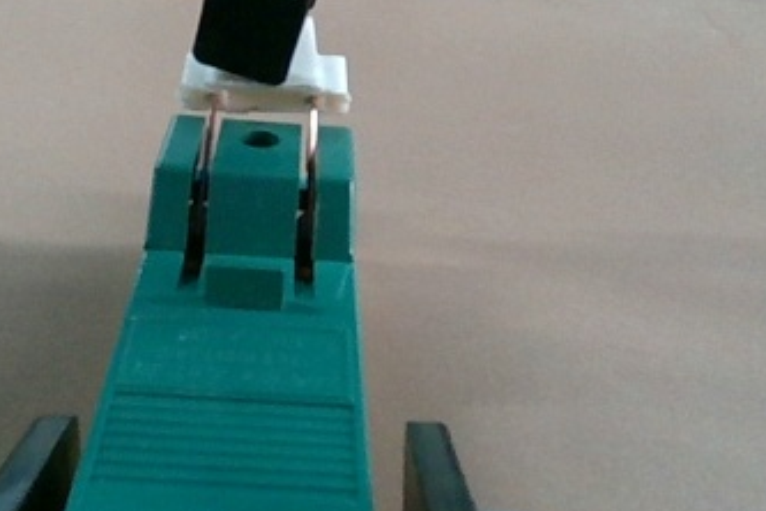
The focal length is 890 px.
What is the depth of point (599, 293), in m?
0.23
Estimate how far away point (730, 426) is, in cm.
18.9
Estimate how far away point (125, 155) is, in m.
0.28
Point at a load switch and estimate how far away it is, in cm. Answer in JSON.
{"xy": [228, 390], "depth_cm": 14.4}
